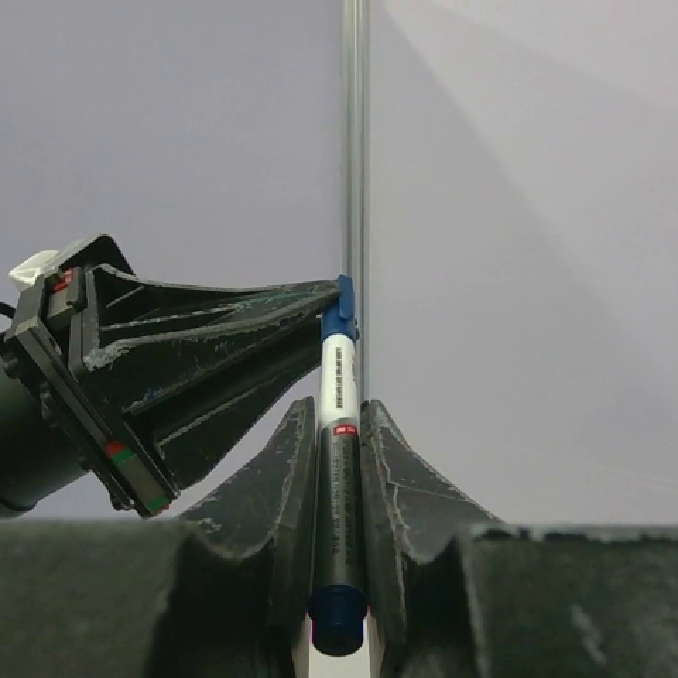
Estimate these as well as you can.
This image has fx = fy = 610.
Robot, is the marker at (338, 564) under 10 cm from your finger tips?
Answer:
Yep
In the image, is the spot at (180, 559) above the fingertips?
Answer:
Nope
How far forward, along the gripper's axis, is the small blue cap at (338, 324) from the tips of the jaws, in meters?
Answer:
0.044
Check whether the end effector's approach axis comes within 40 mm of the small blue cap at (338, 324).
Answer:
Yep
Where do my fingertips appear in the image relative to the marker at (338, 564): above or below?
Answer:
Above
